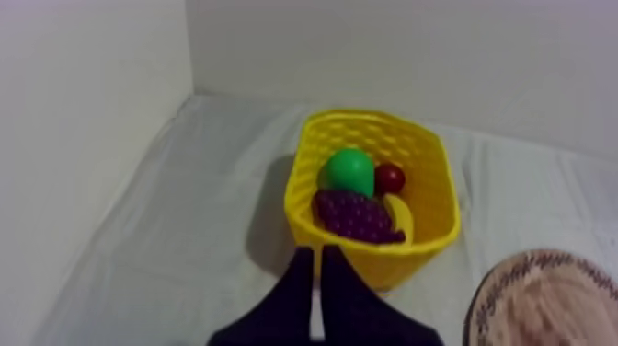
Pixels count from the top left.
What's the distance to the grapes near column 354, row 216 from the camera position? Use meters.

0.409

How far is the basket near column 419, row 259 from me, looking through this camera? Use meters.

0.360

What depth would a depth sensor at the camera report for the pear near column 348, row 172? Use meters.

0.472

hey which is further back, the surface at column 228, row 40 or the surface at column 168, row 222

surface at column 228, row 40

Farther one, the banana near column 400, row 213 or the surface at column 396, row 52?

surface at column 396, row 52

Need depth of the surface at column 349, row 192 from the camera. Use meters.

0.454

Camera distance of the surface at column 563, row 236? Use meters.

0.455

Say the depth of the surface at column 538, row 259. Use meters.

0.426

